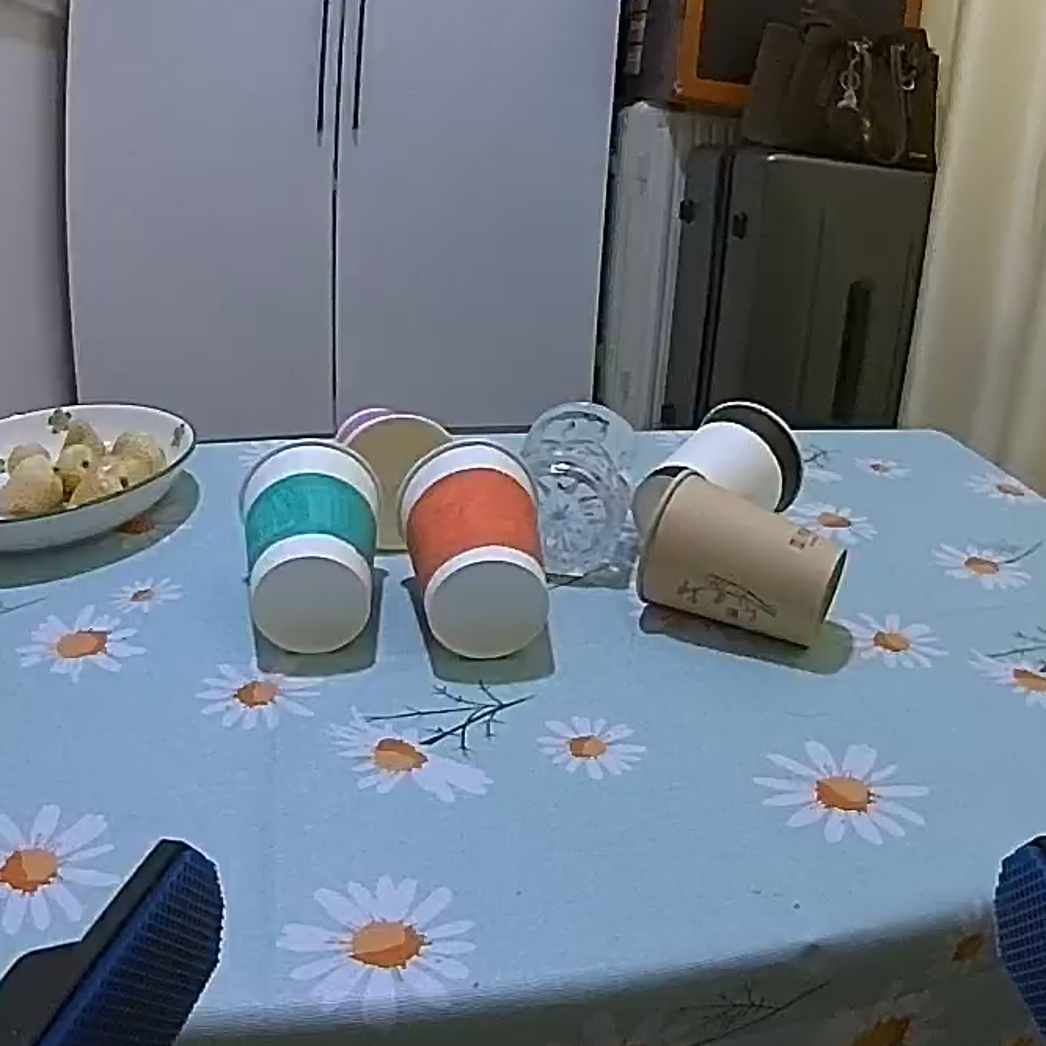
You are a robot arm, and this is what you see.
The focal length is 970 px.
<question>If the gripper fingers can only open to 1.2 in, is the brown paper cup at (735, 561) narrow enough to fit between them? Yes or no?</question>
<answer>no</answer>
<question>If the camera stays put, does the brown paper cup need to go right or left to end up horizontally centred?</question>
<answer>left</answer>
